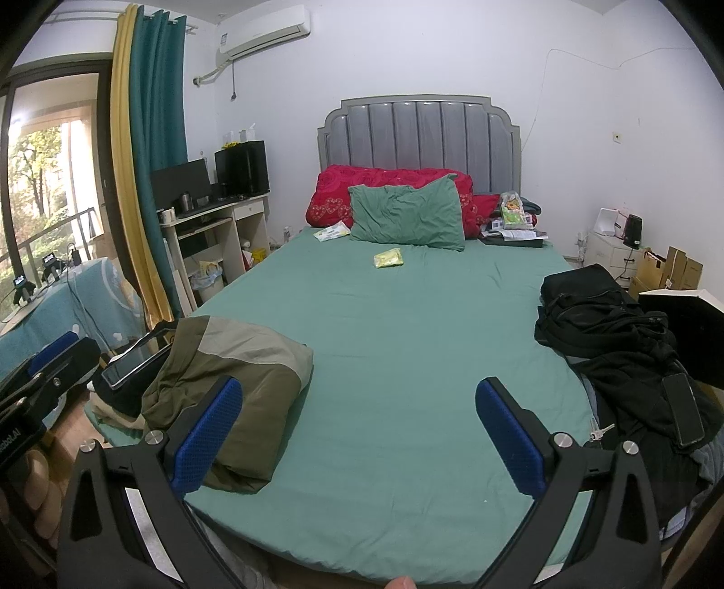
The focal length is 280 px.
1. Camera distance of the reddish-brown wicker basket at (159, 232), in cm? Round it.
Not visible
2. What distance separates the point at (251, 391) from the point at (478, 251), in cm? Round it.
Approx. 110cm
